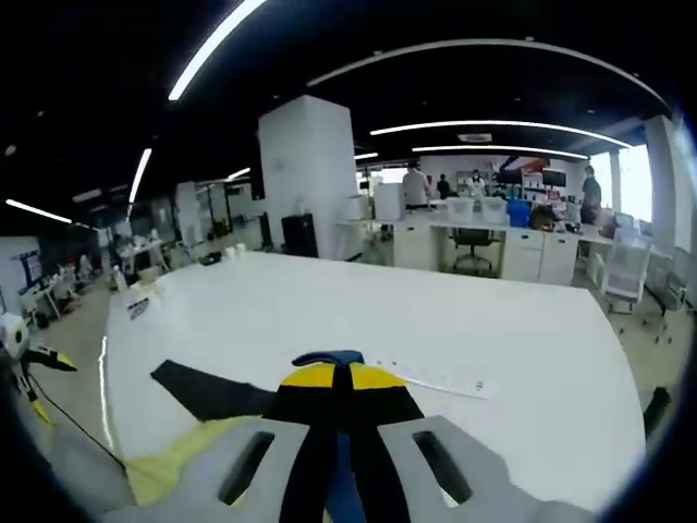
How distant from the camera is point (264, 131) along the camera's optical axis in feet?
9.869

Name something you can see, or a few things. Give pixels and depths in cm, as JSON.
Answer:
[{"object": "thin white strip", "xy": [430, 378], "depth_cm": 40.8}, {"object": "tabletop", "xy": [523, 337], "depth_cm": 44.6}]

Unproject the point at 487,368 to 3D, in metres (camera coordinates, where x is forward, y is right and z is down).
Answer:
(0.390, 0.309, 0.231)

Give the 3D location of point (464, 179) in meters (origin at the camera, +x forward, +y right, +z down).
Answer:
(5.463, 3.314, -2.291)

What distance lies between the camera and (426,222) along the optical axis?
7.221 ft

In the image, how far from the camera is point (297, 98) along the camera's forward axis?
250.4cm

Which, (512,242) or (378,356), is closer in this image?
(378,356)

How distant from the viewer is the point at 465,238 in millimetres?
2811

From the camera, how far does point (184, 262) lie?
4817 mm

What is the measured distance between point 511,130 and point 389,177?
362.1cm

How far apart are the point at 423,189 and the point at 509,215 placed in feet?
7.805

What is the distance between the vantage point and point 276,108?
2.759 metres

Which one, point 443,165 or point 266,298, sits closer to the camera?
point 266,298

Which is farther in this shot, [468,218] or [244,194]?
[244,194]

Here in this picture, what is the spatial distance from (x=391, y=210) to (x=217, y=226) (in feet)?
17.282

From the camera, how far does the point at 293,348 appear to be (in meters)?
0.562

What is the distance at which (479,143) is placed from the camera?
483.1cm

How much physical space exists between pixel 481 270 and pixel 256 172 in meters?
3.746
